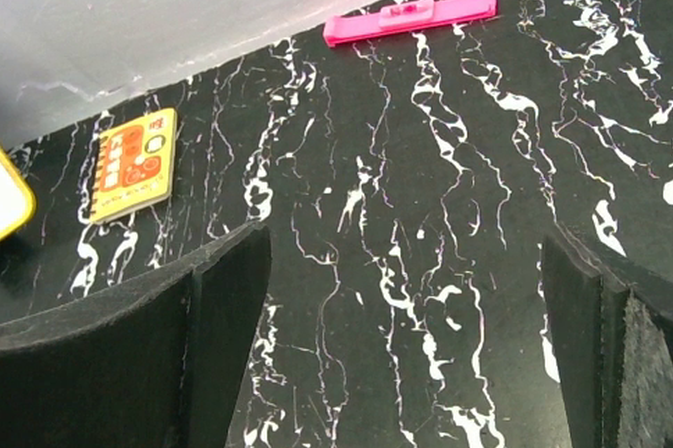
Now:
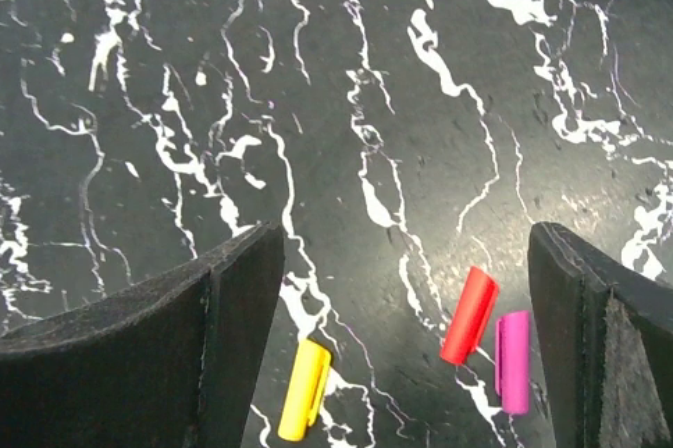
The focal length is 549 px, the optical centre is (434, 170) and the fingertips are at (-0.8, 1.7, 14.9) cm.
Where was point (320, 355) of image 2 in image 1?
out of view
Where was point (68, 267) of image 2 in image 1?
[301, 368]
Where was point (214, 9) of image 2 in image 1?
[437, 181]
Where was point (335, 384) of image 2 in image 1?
out of view
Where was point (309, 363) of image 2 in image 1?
out of view
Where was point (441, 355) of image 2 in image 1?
out of view
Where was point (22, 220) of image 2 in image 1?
[275, 324]
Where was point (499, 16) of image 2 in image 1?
out of view
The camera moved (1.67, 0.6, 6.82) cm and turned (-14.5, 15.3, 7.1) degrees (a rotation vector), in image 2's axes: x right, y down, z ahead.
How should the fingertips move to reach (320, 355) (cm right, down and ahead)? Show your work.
In image 1: out of view, so can't triangulate
Estimated depth ≈ 24.2 cm
Right of the camera = (x - centre x) × depth / focal length = (320 - 434) × 24.2 / 549 = -5.0 cm
Down from the camera = (y - centre y) × depth / focal length = (355 - 170) × 24.2 / 549 = 8.2 cm
Offset = (right, down, depth) - fingertips = (-5.0, 8.2, 24.2) - (-0.8, 1.7, 14.9) = (-4.2, 6.5, 9.3) cm
Between the fingers? no
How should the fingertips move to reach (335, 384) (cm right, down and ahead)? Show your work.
In image 1: out of view, so can't triangulate
Estimated depth ≈ 24.6 cm
Right of the camera = (x - centre x) × depth / focal length = (335 - 434) × 24.6 / 549 = -4.4 cm
Down from the camera = (y - centre y) × depth / focal length = (384 - 170) × 24.6 / 549 = 9.6 cm
Offset = (right, down, depth) - fingertips = (-4.4, 9.6, 24.6) - (-0.8, 1.7, 14.9) = (-3.6, 7.9, 9.7) cm
Between the fingers? no
